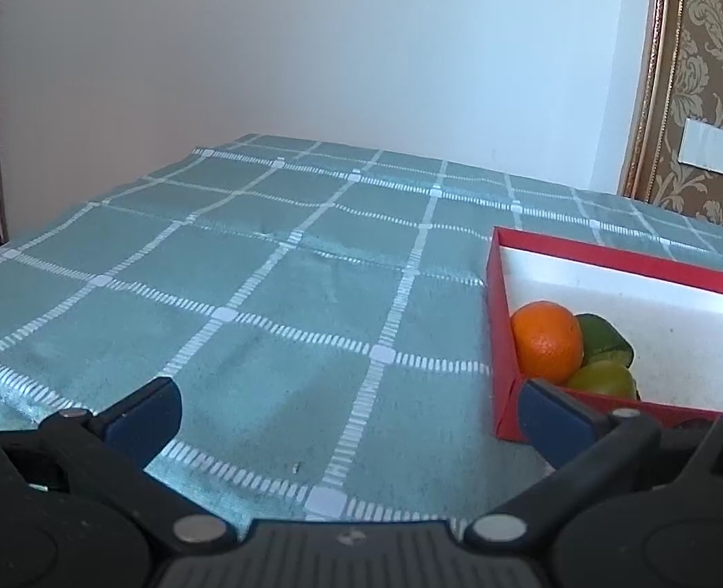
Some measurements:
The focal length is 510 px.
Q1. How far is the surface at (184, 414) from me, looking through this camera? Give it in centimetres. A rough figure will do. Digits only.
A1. 20

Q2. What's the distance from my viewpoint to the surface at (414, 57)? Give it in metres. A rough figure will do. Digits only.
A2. 0.81

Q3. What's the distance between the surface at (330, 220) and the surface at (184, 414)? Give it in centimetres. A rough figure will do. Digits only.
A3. 26

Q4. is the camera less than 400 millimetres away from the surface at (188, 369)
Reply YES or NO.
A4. YES

